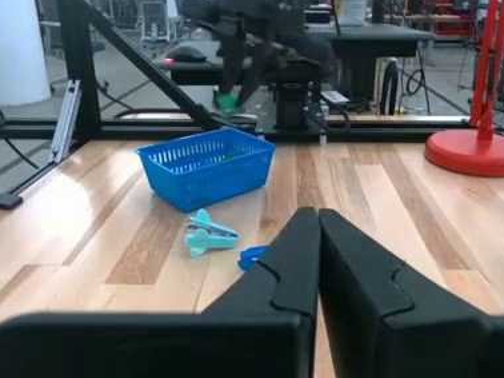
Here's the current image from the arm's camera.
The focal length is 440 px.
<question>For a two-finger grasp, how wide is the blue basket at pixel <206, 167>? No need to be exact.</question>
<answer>Around 6 inches across.</answer>
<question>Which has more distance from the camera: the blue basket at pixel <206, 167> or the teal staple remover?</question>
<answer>That's the blue basket.</answer>
